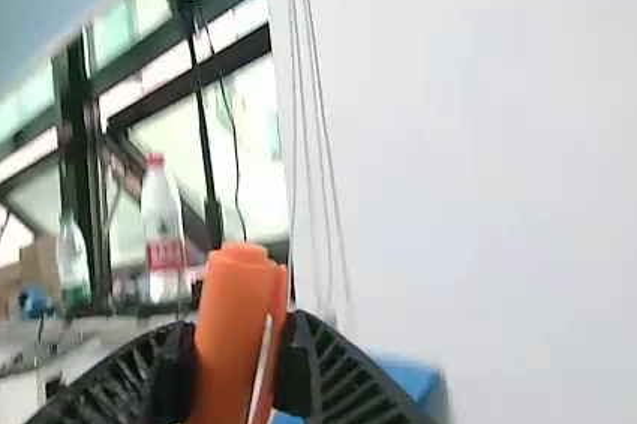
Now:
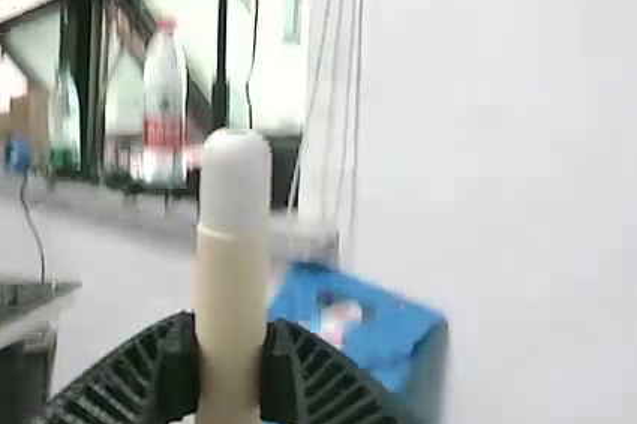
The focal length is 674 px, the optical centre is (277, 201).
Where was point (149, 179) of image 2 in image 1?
[157, 299]
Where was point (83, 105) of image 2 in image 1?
[88, 244]
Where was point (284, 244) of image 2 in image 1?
hidden
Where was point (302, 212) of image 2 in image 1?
[299, 300]
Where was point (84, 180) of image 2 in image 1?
[98, 313]
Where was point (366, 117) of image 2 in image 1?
[341, 208]
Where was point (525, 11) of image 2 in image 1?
[453, 98]
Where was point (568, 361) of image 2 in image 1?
[553, 391]
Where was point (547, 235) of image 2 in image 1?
[511, 282]
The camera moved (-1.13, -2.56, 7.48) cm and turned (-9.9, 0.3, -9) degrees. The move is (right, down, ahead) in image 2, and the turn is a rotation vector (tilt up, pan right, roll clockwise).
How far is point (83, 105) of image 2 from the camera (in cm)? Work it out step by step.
In image 1: (88, 244)
Lens distortion: small
Without the rotation = (88, 244) rotated by (9.9, -0.3, 9) degrees = (87, 97)
Disparity in y = 97 - 105 = -8 px, too small to triangulate
Depth ≈ 149.2 cm
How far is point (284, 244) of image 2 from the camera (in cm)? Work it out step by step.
In image 1: hidden, so can't triangulate
Depth ≈ 66.9 cm
